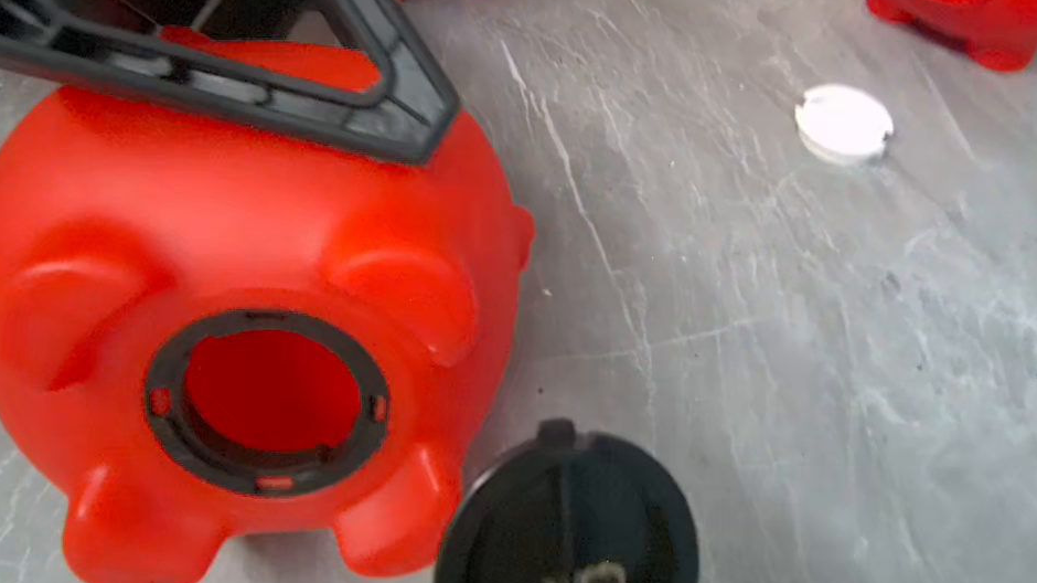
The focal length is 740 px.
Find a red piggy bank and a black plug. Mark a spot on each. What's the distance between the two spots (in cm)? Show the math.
Red piggy bank: pixel (225, 234), depth ≈ 12.6 cm
Black plug: pixel (567, 532), depth ≈ 9.7 cm
Gap across the image ≈ 6.8 cm
Depth gap = 12.6 - 9.7 = 2.9 cm
Distance = sqrt(gap across the image^2 + depth gap^2) = sqrt(6.8^2 + 2.9^2) = 7.4 cm
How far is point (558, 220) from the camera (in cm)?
25.8
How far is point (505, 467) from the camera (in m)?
0.100
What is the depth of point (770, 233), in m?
0.255
